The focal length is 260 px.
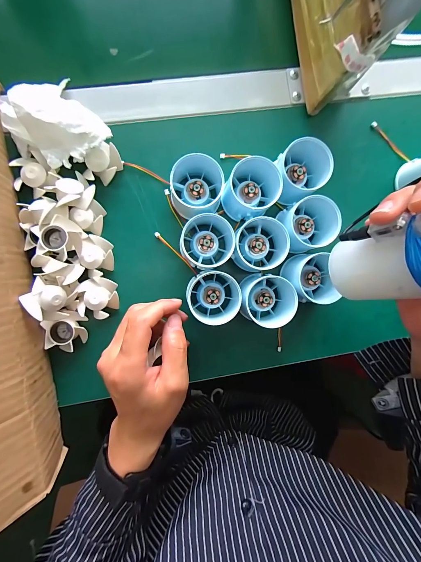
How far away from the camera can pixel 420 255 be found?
0.494ft

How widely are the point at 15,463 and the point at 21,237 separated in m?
0.202

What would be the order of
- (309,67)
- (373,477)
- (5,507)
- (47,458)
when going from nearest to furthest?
(5,507), (47,458), (309,67), (373,477)

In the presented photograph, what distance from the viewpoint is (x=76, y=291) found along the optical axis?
26.9cm

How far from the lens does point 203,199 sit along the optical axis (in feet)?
0.901

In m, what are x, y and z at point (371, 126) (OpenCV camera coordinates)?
(0.192, -0.185, 0.309)

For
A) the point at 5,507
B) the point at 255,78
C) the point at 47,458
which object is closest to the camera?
the point at 5,507

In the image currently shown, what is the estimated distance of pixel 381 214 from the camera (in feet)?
0.521

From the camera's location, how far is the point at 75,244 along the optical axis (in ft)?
0.867

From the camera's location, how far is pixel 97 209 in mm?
277

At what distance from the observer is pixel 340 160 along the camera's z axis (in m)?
0.312

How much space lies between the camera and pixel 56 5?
539 mm

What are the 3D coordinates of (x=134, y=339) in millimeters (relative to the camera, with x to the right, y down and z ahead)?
(-62, 47, 215)

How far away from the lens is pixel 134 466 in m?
0.252

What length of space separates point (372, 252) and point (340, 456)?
50.0 cm

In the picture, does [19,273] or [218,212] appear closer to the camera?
[19,273]

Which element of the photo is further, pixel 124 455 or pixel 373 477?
pixel 373 477

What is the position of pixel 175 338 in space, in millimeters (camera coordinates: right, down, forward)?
(-32, 53, 242)

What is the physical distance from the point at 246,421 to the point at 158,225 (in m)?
0.357

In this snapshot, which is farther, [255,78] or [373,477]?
[373,477]

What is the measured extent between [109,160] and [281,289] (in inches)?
9.13

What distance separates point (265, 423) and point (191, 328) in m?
0.270

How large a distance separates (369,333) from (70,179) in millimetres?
367
